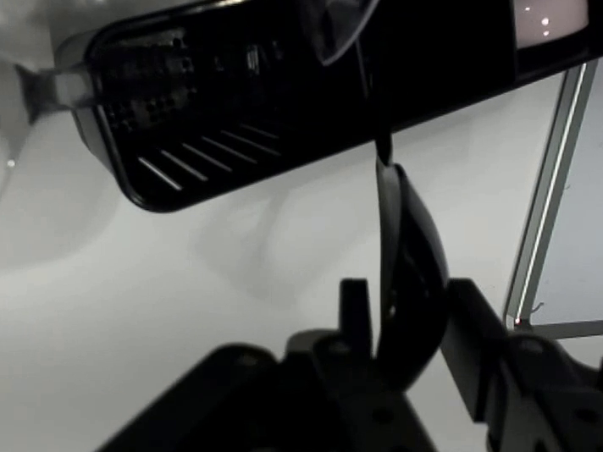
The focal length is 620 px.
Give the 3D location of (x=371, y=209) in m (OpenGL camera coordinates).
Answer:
(0.044, 0.010, -0.395)

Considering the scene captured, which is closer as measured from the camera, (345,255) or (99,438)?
(99,438)

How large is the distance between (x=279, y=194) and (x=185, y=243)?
2.43 inches

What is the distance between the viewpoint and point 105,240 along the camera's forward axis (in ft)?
1.07

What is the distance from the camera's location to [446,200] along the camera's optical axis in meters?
0.42

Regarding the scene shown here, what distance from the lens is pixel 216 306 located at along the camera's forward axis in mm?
365

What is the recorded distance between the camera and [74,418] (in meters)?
0.34

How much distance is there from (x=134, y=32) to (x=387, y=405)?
0.15 m

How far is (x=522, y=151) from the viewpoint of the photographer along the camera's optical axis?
0.43m

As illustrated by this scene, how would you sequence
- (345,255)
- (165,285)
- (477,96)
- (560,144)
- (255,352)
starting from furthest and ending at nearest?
(560,144) → (345,255) → (165,285) → (477,96) → (255,352)

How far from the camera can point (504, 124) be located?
422 millimetres

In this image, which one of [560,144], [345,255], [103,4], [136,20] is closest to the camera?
[136,20]

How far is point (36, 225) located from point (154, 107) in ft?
0.45

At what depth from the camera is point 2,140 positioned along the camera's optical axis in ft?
0.45

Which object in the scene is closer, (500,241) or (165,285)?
(165,285)

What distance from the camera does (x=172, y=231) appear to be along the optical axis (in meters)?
0.34

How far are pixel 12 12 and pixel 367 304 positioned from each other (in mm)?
225

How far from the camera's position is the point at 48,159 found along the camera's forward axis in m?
0.30

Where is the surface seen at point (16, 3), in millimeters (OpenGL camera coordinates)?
(-127, 98, -278)

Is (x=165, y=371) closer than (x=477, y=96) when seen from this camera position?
No

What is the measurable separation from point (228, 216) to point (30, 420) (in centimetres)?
15.5

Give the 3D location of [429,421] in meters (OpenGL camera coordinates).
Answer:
(0.099, -0.152, -0.475)

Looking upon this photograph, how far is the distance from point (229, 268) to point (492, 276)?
0.21 meters
